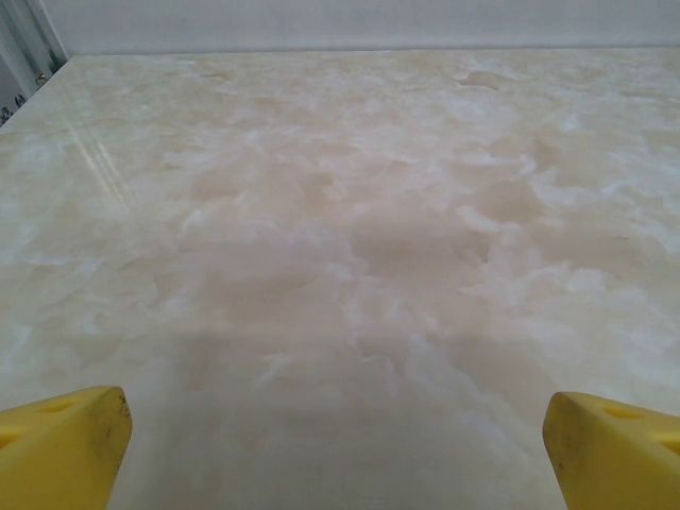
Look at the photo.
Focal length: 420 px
Can you tell how far pixel (x=471, y=66) is from the camera in m?
0.346 m
Can you tell how far pixel (x=514, y=469) is from the camera in m?
0.146 m
Can you tell how far pixel (x=39, y=269) is from the camera in m?
0.216 m
